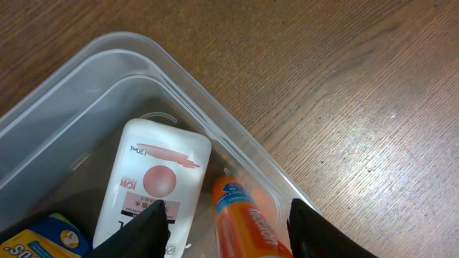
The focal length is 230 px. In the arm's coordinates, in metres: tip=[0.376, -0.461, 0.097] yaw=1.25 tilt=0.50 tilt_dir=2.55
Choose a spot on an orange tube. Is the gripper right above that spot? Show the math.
Orange tube: at (241, 221)
Where the gripper would land: (211, 172)
Error right in the picture ≈ 0.008 m
Error up in the picture ≈ -0.009 m
Picture right, in the arm's axes = (cos(yaw), sin(yaw)) = (cos(1.25), sin(1.25)) = (0.315, 0.949)
Picture up, in the arm's axes = (-sin(yaw), cos(yaw)) = (-0.949, 0.315)
Move = error right × picture right + error up × picture up = 0.008 × (0.315, 0.949) + (-0.009) × (-0.949, 0.315) = (0.011, 0.005) m
New position = tip + move = (0.376, -0.461) + (0.011, 0.005) = (0.387, -0.456) m
Length of the move = √(0.011² + 0.005²) = 0.012 m
Lined up (within 0.02 m)? 0.012 < 0.02, so yes
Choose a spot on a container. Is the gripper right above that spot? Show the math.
Container: at (48, 183)
Where the gripper would land: (211, 172)
Error right in the picture ≈ -0.119 m
Error up in the picture ≈ -0.004 m
Picture right, in the arm's axes = (cos(yaw), sin(yaw)) = (cos(1.25), sin(1.25)) = (0.315, 0.949)
Picture up, in the arm's axes = (-sin(yaw), cos(yaw)) = (-0.949, 0.315)
Move = error right × picture right + error up × picture up = -0.119 × (0.315, 0.949) + (-0.004) × (-0.949, 0.315) = (-0.034, -0.114) m
New position = tip + move = (0.376, -0.461) + (-0.034, -0.114) = (0.342, -0.575) m
Length of the move = √((-0.034)² + (-0.114)²) = 0.119 m
Lined up (within 0.02 m)? 0.119 ≥ 0.02, so no
